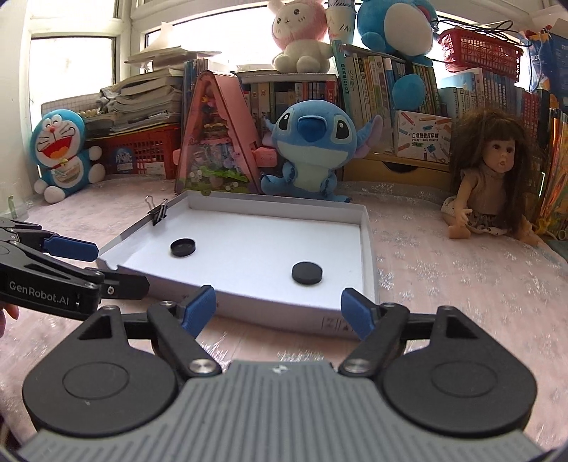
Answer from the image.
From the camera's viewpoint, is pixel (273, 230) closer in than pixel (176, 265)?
No.
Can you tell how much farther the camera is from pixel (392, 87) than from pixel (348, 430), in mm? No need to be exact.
447
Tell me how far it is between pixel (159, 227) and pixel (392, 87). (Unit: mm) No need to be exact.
534
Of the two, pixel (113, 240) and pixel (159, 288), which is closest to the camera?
pixel (159, 288)
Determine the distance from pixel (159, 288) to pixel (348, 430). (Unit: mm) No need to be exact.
236
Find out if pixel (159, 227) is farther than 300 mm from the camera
Yes.
